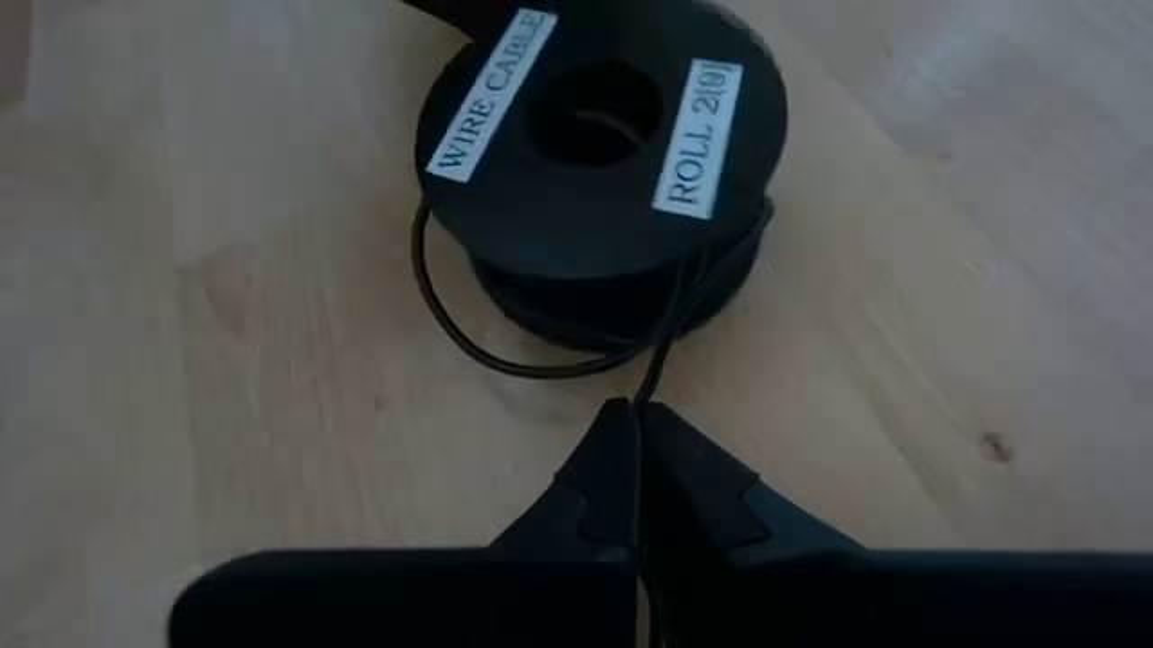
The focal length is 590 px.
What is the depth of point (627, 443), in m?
0.084
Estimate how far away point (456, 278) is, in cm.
13.6
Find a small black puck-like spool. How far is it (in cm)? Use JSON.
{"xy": [579, 251], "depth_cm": 9.6}
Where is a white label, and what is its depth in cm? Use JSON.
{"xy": [694, 161], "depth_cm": 10.1}
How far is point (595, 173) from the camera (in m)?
0.102
